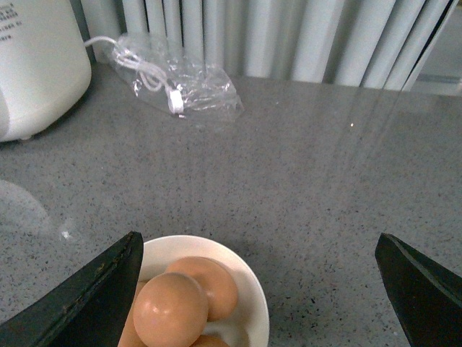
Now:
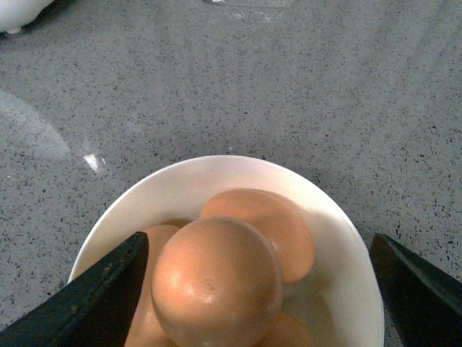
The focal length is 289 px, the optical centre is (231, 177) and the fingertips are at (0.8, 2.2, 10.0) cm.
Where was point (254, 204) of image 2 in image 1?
[199, 266]
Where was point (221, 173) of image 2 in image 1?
[179, 246]
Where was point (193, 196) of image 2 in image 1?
[160, 262]
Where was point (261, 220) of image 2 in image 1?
[203, 276]
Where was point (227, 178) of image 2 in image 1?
[183, 250]
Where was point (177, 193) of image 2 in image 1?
[149, 260]
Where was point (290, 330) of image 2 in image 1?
[217, 346]
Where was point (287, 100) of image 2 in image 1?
[229, 192]
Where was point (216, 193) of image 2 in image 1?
[175, 260]
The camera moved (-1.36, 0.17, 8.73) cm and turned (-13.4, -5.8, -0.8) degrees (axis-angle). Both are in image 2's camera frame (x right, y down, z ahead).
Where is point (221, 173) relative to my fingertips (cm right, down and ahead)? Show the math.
In image 1: (179, 246)
Lens distortion: small, but the point shifts too little to triangulate reliably
Estimated depth ≈ 13.7 cm
Right of the camera = (x - centre x) × depth / focal length = (221 - 231) × 13.7 / 289 = -0.5 cm
Down from the camera = (y - centre y) × depth / focal length = (173 - 177) × 13.7 / 289 = -0.2 cm
From the fingertips = (right, down, depth) - fingertips = (-0.5, -0.2, 13.7) - (0.8, 2.2, 10.0) = (-1.3, -2.4, 3.7) cm
Between the fingers? no
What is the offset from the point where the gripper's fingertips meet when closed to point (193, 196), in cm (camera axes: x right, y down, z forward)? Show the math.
In image 1: (160, 262)
Lens distortion: small
Corrected for the turn = (160, 262) rotated by (13.4, 5.8, 0.8) degrees = (192, 190)
Parallax in y = 190 - 196 = -6 px, too small to triangulate
Estimated depth ≈ 14.1 cm
Right of the camera = (x - centre x) × depth / focal length = (193 - 231) × 14.1 / 289 = -1.9 cm
Down from the camera = (y - centre y) × depth / focal length = (196 - 177) × 14.1 / 289 = 0.9 cm
From the fingertips = (right, down, depth) - fingertips = (-1.9, 0.9, 14.1) - (0.8, 2.2, 10.0) = (-2.7, -1.3, 4.1) cm
Between the fingers? no
